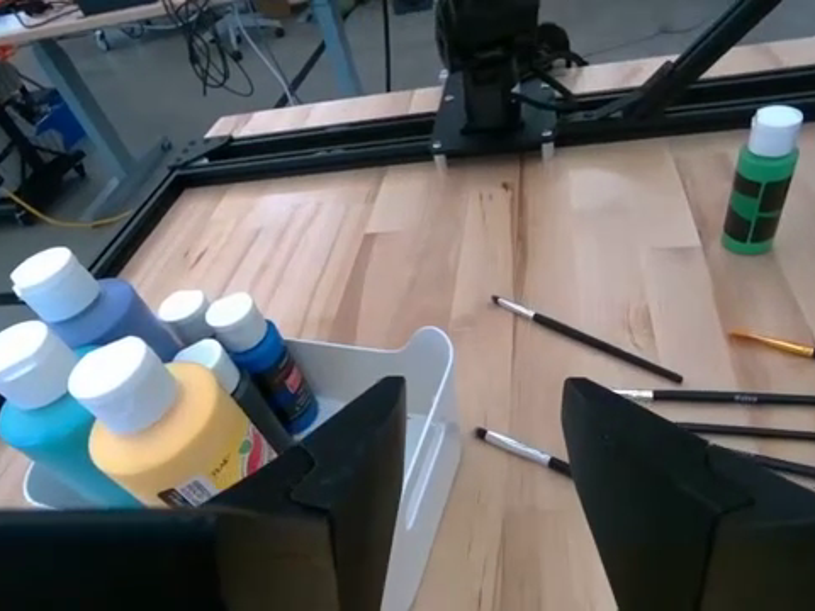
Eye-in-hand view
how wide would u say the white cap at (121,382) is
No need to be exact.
31 millimeters
